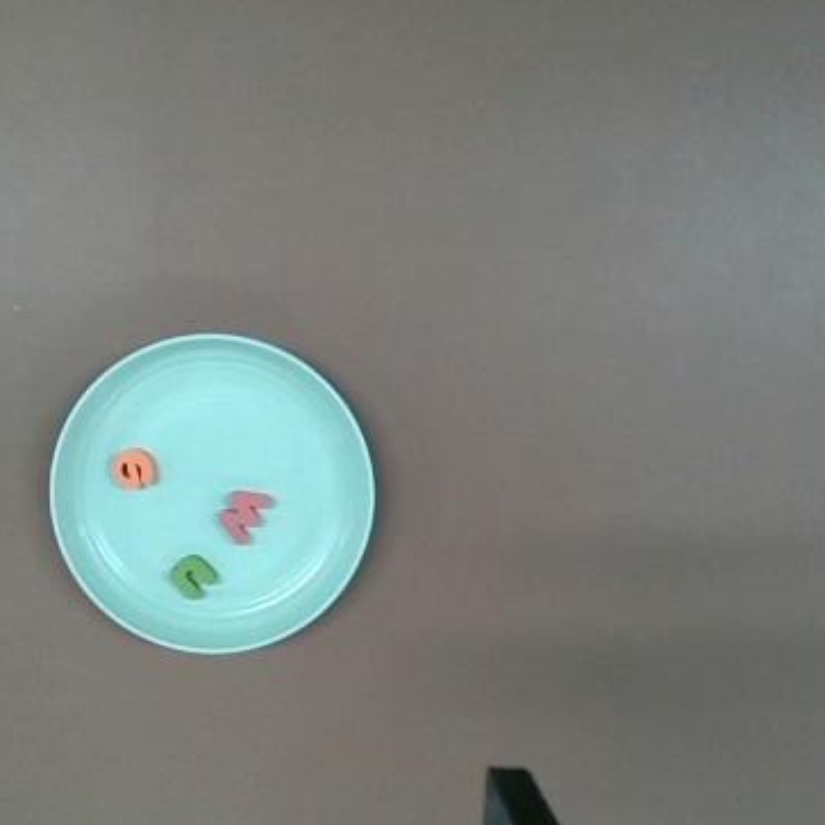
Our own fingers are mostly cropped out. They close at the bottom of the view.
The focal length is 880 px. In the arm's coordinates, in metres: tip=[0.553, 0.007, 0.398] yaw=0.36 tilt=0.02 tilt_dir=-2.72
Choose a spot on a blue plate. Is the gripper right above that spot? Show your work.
Blue plate: at (232, 417)
Where the gripper would land: (282, 488)
Offset right in the picture ~ -0.030 m
Offset up in the picture ~ 0.045 m
Picture right, in the arm's axes = (cos(yaw), sin(yaw)) = (cos(0.36), sin(0.36)) = (0.936, 0.352)
Picture up, in the arm's axes = (-sin(yaw), cos(yaw)) = (-0.352, 0.936)
Move = offset right * picture right + offset up * picture up = -0.030 * (0.936, 0.352) + 0.045 * (-0.352, 0.936) = (-0.044, 0.032) m
New position = tip + move = (0.553, 0.007) + (-0.044, 0.032) = (0.509, 0.039) m
Distance to move = sqrt((-0.044)**2 + 0.032**2) = 0.054 m
Lined up (within 0.02 m)? 0.054 >= 0.02, so no
